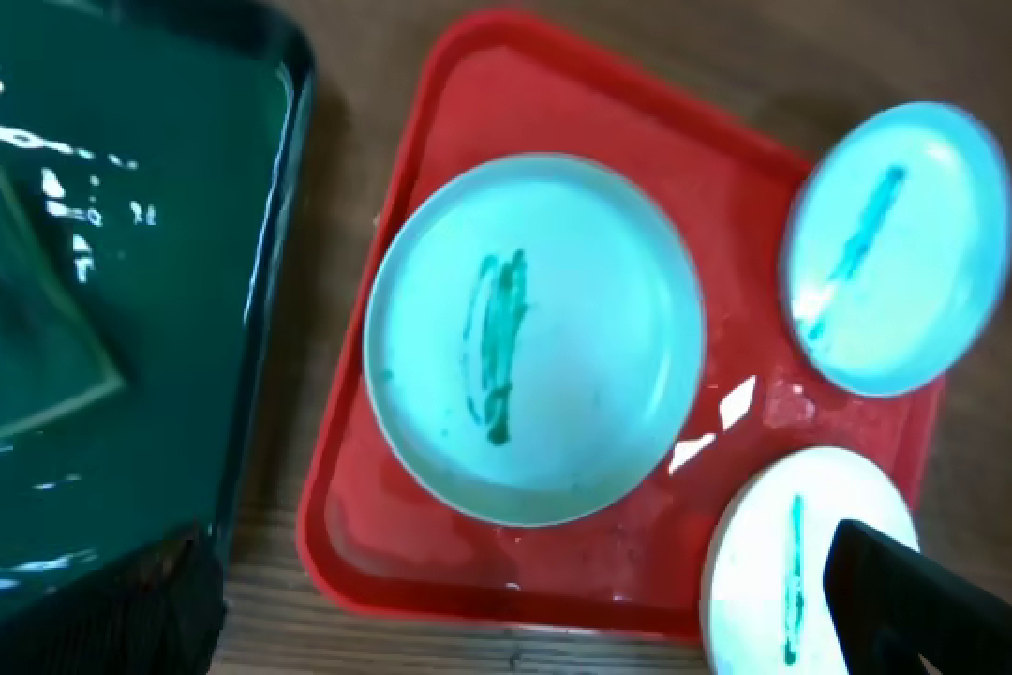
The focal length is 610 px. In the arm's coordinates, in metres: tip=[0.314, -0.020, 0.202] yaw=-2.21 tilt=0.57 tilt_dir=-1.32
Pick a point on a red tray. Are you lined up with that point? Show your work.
Red tray: at (525, 92)
Where the gripper would land: (356, 399)
Error right in the picture ~ 0.085 m
Error up in the picture ~ 0.158 m
Picture right, in the arm's axes = (cos(yaw), sin(yaw)) = (cos(-2.21), sin(-2.21)) = (-0.597, -0.803)
Picture up, in the arm's axes = (-sin(yaw), cos(yaw)) = (0.803, -0.597)
Move = error right * picture right + error up * picture up = 0.085 * (-0.597, -0.803) + 0.158 * (0.803, -0.597) = (0.076, -0.163) m
Target = tip + move = (0.314, -0.020) + (0.076, -0.163) = (0.390, -0.183) m
Distance to move = sqrt(0.076**2 + (-0.163)**2) = 0.180 m
Lined up (within 0.02 m)? 0.180 >= 0.02, so no
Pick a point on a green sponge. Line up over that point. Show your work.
Green sponge: at (17, 359)
Where the gripper would land: (356, 399)
Error right in the picture ~ -0.133 m
Error up in the picture ~ 0.022 m
Picture right, in the arm's axes = (cos(yaw), sin(yaw)) = (cos(-2.21), sin(-2.21)) = (-0.597, -0.803)
Picture up, in the arm's axes = (-sin(yaw), cos(yaw)) = (0.803, -0.597)
Move = error right * picture right + error up * picture up = -0.133 * (-0.597, -0.803) + 0.022 * (0.803, -0.597) = (0.097, 0.094) m
Target = tip + move = (0.314, -0.020) + (0.097, 0.094) = (0.411, 0.074) m
Distance to move = sqrt(0.097**2 + 0.094**2) = 0.135 m
Lined up before the move (within 0.02 m)? 0.135 >= 0.02, so no
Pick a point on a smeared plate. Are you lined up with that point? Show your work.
Smeared plate: at (533, 319)
Where the gripper would land: (356, 399)
Error right in the picture ~ 0.092 m
Error up in the picture ~ 0.039 m
Picture right, in the arm's axes = (cos(yaw), sin(yaw)) = (cos(-2.21), sin(-2.21)) = (-0.597, -0.803)
Picture up, in the arm's axes = (-sin(yaw), cos(yaw)) = (0.803, -0.597)
Move = error right * picture right + error up * picture up = 0.092 * (-0.597, -0.803) + 0.039 * (0.803, -0.597) = (-0.024, -0.097) m
Target = tip + move = (0.314, -0.020) + (-0.024, -0.097) = (0.290, -0.117) m
Distance to move = sqrt((-0.024)**2 + (-0.097)**2) = 0.100 m
Lined up (within 0.02 m)? 0.100 >= 0.02, so no
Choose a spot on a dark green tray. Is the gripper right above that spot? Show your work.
Dark green tray: at (154, 83)
Where the gripper would land: (356, 399)
Error right in the picture ~ -0.084 m
Error up in the picture ~ 0.138 m
Picture right, in the arm's axes = (cos(yaw), sin(yaw)) = (cos(-2.21), sin(-2.21)) = (-0.597, -0.803)
Picture up, in the arm's axes = (-sin(yaw), cos(yaw)) = (0.803, -0.597)
Move = error right * picture right + error up * picture up = -0.084 * (-0.597, -0.803) + 0.138 * (0.803, -0.597) = (0.161, -0.015) m
Target = tip + move = (0.314, -0.020) + (0.161, -0.015) = (0.475, -0.035) m
Distance to move = sqrt(0.161**2 + (-0.015)**2) = 0.162 m
Lined up (within 0.02 m)? 0.162 >= 0.02, so no
